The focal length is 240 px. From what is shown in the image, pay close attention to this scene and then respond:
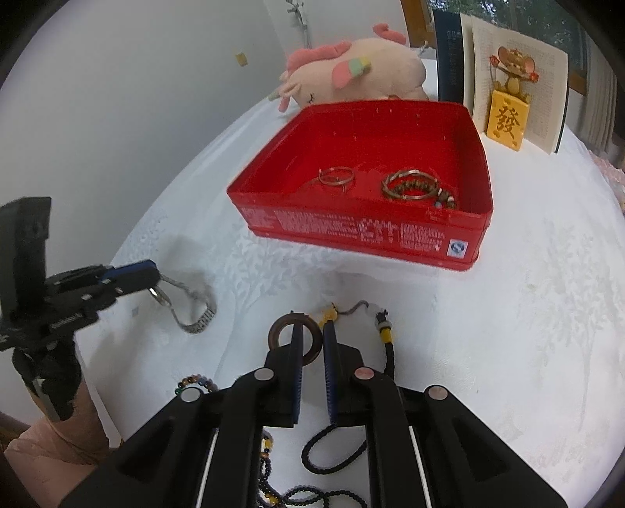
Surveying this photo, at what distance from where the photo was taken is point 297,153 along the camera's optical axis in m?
0.337

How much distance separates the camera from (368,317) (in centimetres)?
18.9

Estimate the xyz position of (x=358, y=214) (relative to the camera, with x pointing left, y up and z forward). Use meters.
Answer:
(-0.036, 0.041, 0.182)

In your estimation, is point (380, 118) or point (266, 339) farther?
point (380, 118)

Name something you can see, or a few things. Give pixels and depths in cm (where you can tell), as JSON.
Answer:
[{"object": "dark wooden ring", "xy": [295, 336]}, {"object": "red box", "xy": [363, 235], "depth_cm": 20.0}]

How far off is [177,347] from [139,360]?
80 mm

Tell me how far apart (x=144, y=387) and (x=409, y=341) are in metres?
0.292

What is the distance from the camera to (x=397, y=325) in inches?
6.97

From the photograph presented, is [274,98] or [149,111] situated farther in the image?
[149,111]

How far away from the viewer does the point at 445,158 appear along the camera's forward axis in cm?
27.0

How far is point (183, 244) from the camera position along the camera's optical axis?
12.95 inches

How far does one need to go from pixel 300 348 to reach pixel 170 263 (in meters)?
0.302

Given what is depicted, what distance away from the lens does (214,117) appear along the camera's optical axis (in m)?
1.117

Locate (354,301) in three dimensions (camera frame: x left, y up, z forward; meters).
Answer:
(-0.036, -0.030, 0.201)

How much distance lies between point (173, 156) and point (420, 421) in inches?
53.50

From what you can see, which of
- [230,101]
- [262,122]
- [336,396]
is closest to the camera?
[336,396]

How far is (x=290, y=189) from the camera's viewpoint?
313 millimetres

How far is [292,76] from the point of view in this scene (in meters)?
0.355
